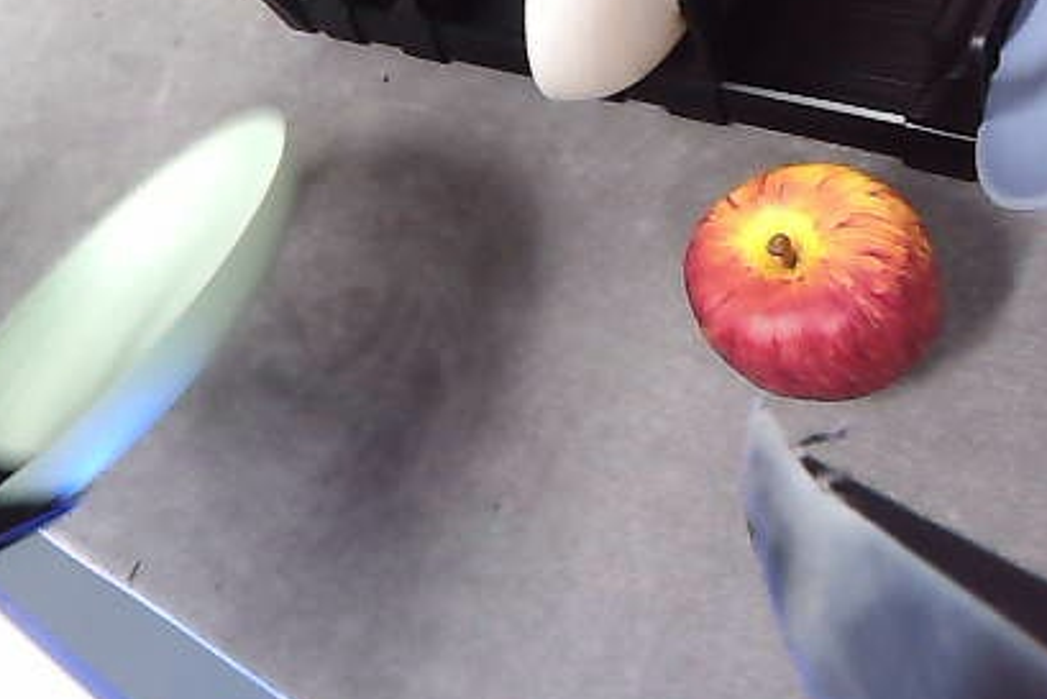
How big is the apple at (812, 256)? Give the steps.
Real span ≈ 7.1 cm
Endpoints: (812, 165), (812, 398)
Span in pixels = 398 - 165 = 233 px
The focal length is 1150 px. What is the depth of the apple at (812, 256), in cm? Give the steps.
Depth = focal length · real span / span in pixels = 1150 · 7.1 / 233 = 35.0 cm
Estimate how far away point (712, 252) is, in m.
0.361
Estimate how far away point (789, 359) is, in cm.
34.1
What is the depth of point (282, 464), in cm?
48.6
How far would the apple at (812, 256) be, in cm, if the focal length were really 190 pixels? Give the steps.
Depth = focal length · real span / span in pixels = 190 · 7.1 / 233 = 5.8 cm
